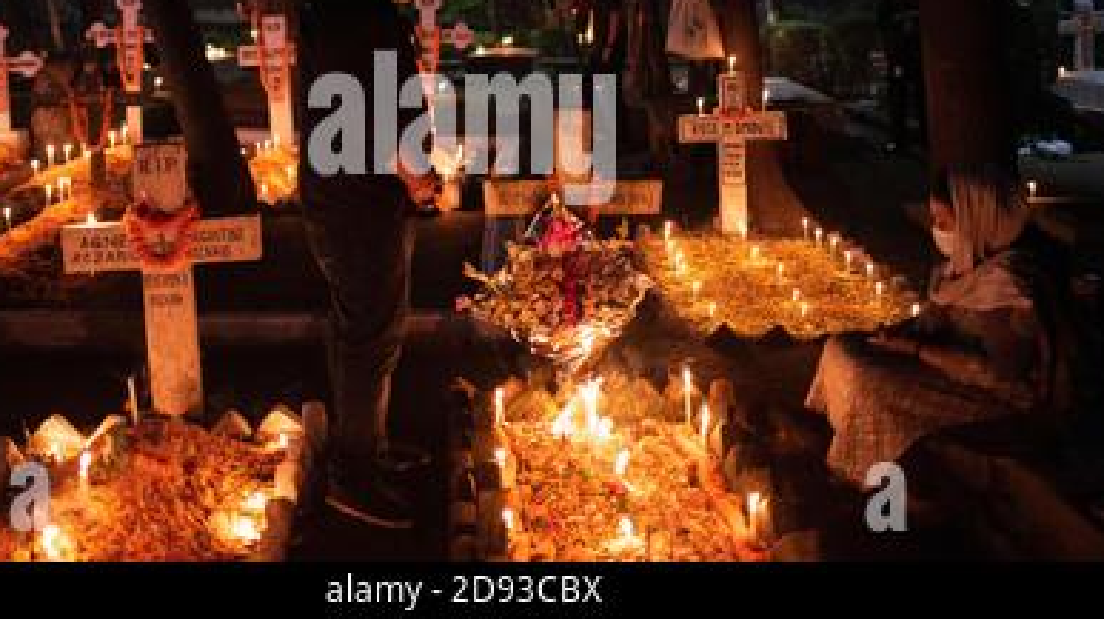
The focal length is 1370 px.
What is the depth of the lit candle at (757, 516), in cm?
503.5
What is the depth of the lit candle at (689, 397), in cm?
624.6
